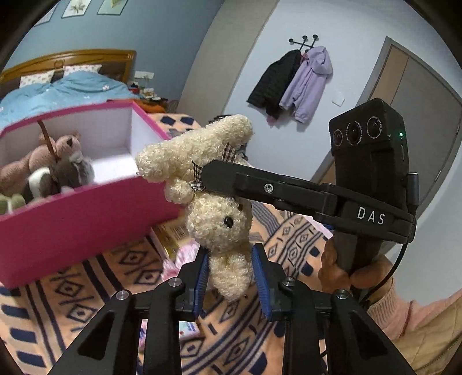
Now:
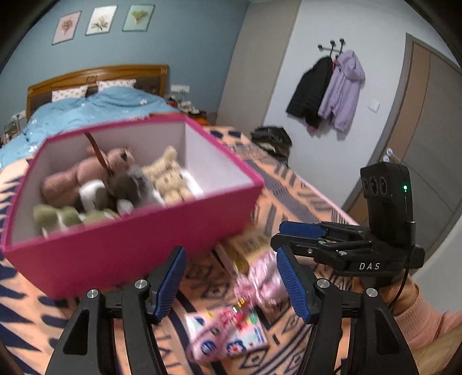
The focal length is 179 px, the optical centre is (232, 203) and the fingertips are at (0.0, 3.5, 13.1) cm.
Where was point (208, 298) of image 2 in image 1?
[141, 284]
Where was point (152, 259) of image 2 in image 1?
[90, 244]
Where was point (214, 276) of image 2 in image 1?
[148, 262]
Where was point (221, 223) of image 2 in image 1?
[155, 206]
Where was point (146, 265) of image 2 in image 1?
[86, 250]
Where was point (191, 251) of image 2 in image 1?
[126, 236]
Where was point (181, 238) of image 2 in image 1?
[116, 221]
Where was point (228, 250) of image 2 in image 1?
[159, 234]
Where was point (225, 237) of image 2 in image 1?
[160, 222]
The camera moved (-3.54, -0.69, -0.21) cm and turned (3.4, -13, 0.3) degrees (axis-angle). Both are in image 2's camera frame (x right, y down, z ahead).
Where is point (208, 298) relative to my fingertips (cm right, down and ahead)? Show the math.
Match in image 1: (141, 284)
Lens distortion: too large to triangulate
Depth: about 18.4 cm
Right of the camera: about -2.7 cm
Down from the camera: about 11.0 cm
From the fingertips = (right, down, depth) - fingertips = (-2.7, 11.0, 18.4) - (0.0, 3.5, 13.1) = (-2.7, 7.5, 5.3) cm
Is that point where the fingertips would close? no
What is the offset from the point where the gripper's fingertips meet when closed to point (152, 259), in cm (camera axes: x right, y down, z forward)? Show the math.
Match in image 1: (90, 244)
Lens distortion: too large to triangulate
Depth: about 16.8 cm
Right of the camera: about -8.4 cm
Down from the camera: about 5.9 cm
From the fingertips = (right, down, depth) - fingertips = (-8.4, 5.9, 16.8) - (0.0, 3.5, 13.1) = (-8.4, 2.4, 3.7) cm
Is that point where the fingertips would close? no
